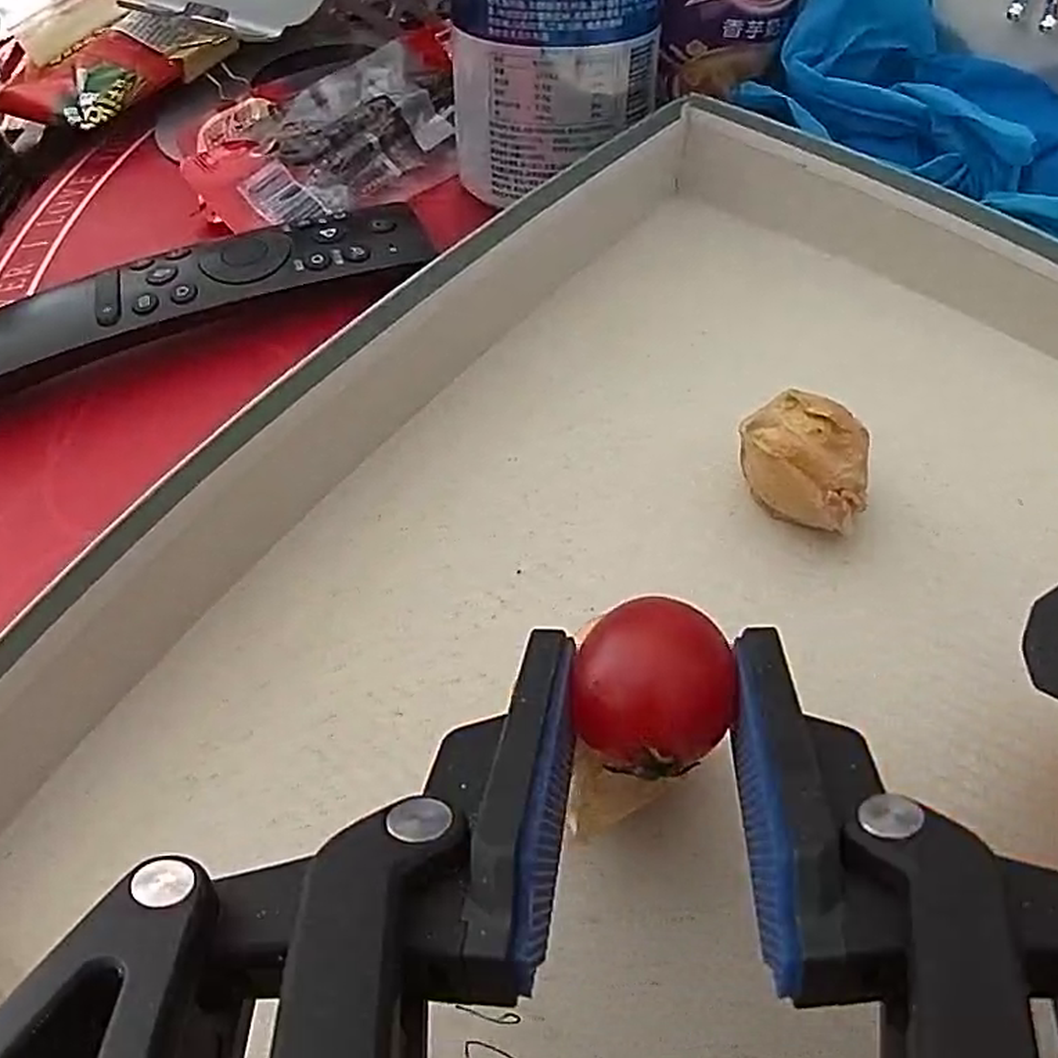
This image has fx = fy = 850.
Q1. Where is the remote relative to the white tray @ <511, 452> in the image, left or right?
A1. left

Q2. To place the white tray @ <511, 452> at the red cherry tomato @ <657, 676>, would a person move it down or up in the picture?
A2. down

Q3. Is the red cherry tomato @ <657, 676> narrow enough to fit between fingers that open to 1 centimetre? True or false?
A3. false

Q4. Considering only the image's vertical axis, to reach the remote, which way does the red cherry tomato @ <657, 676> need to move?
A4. up

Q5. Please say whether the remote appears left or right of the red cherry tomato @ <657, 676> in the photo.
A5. left

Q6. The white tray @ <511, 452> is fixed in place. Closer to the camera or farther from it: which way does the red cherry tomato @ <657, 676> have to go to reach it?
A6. farther

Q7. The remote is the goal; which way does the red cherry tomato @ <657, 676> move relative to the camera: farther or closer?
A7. farther

